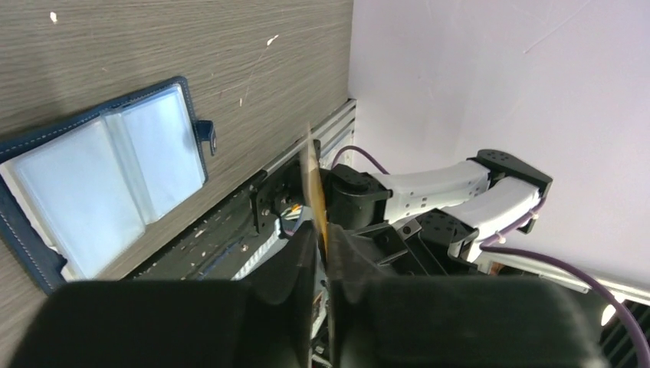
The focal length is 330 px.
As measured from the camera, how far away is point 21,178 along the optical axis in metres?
0.17

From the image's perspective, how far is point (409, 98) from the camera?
0.68 m

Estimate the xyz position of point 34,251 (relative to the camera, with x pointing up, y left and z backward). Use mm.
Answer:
(-39, 172, -194)

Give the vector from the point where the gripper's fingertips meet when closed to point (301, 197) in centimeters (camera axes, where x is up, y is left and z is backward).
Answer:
(0.0, 3.2, -35.3)

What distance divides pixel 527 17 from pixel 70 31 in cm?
62.2

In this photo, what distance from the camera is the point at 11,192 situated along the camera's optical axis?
0.17 metres

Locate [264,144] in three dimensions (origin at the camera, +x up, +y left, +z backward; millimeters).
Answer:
(52, 78, -426)

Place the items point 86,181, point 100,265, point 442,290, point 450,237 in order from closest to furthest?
point 442,290 < point 86,181 < point 100,265 < point 450,237

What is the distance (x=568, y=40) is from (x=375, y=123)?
1.187ft

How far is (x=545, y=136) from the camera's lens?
0.61 metres

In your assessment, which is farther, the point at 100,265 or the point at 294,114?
the point at 294,114

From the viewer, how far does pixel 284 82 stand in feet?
1.43

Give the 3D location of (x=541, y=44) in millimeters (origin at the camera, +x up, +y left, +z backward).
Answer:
(234, -362, -548)

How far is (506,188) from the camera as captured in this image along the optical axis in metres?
0.47

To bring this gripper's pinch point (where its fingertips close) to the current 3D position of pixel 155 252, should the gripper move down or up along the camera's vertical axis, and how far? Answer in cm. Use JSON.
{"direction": "down", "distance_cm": 4.3}

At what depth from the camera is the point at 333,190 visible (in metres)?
0.44

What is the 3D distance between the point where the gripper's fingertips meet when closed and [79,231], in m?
0.17

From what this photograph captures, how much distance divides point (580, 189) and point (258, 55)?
2.109ft

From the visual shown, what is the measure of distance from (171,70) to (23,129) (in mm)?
112

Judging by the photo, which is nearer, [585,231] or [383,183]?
[383,183]

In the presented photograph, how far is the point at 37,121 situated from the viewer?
7.41 inches

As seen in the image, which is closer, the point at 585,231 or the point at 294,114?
the point at 294,114

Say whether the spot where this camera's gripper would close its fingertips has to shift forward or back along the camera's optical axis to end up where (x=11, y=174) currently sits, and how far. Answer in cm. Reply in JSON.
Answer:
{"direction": "forward", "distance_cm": 2.3}

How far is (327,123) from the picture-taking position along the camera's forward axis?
2.022 feet

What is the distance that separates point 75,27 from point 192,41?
0.310 feet

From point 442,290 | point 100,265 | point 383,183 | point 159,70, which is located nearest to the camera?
point 442,290

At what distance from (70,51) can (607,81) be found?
709 millimetres
